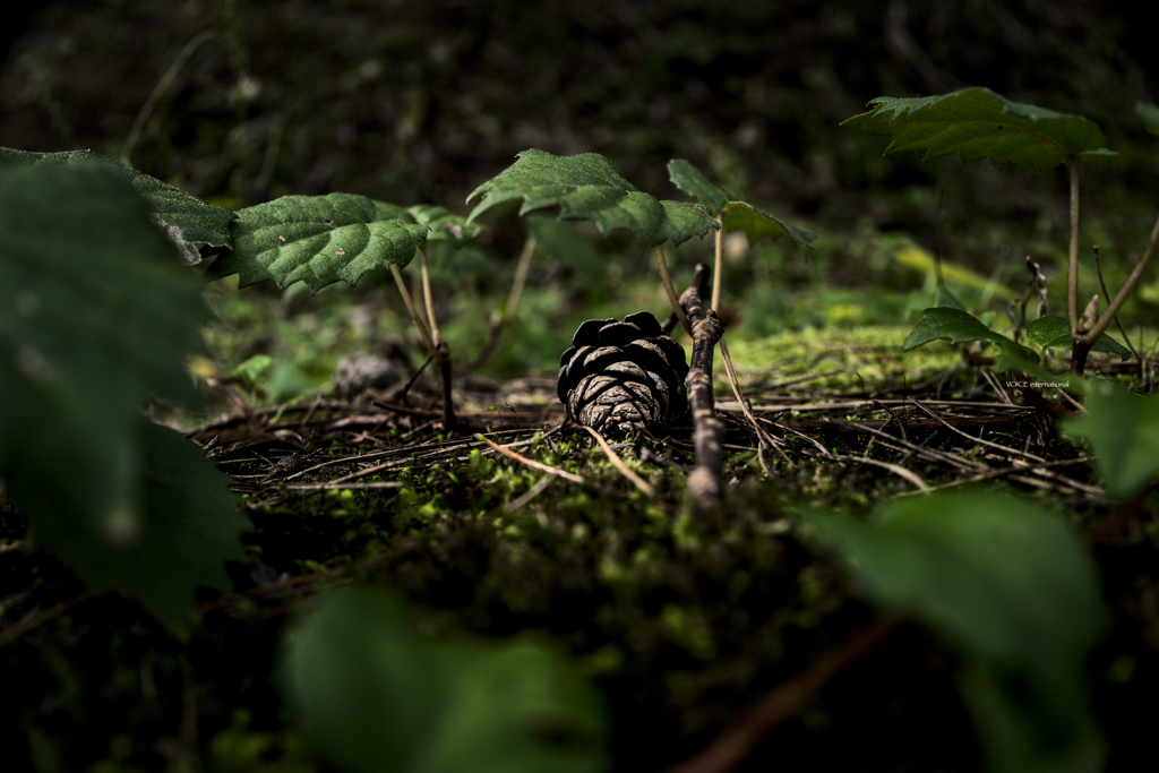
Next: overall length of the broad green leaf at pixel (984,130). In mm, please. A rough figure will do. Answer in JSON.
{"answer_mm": 82}
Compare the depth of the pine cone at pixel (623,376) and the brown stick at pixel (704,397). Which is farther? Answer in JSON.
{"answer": "pine cone"}
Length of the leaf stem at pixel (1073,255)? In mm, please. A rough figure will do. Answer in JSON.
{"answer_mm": 53}
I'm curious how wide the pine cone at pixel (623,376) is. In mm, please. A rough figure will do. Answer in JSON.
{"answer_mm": 42}
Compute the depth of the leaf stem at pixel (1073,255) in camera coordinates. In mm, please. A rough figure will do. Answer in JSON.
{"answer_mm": 210}
